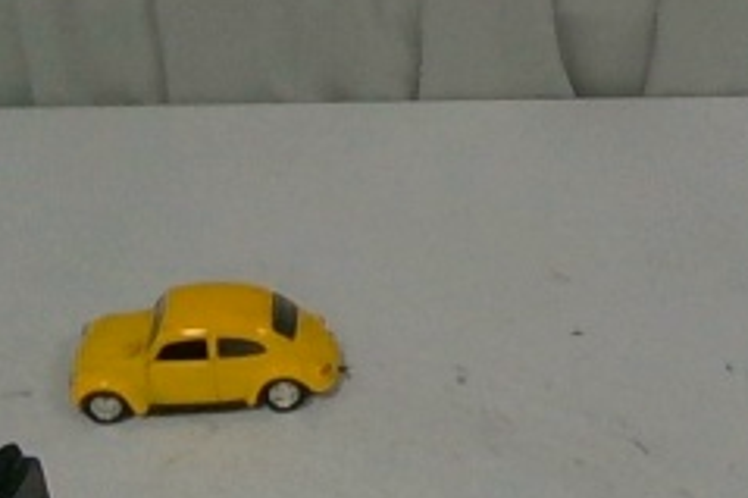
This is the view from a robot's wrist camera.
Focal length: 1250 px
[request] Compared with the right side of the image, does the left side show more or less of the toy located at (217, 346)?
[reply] More.
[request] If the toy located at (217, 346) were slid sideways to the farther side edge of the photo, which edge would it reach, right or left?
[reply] Right.
